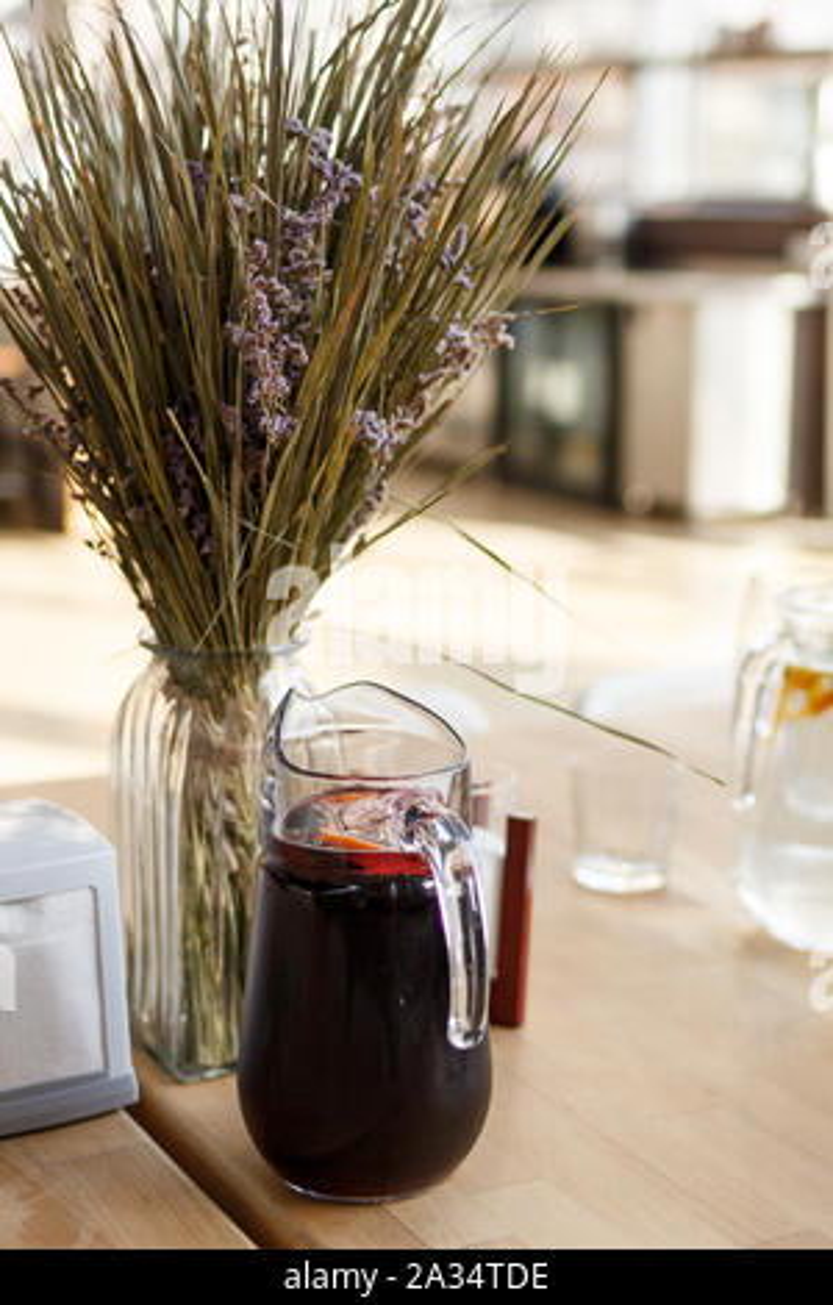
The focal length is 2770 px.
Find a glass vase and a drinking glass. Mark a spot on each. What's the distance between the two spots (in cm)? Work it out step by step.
Glass vase: at (192, 845), depth ≈ 137.7 cm
Drinking glass: at (623, 823), depth ≈ 167.9 cm
Gap in the image plane ≈ 23.7 cm
Depth gap = 167.9 − 137.7 = 30.2 cm
Distance = √(gap in the image plane² + depth gap²) = √(23.7² + 30.2²) = 38.4 cm
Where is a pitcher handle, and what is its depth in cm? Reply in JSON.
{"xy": [456, 917], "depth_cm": 120.0}
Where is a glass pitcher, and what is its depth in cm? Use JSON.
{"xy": [367, 950], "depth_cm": 124.6}
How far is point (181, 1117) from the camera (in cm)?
135.3
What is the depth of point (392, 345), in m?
1.341
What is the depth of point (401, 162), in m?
1.322
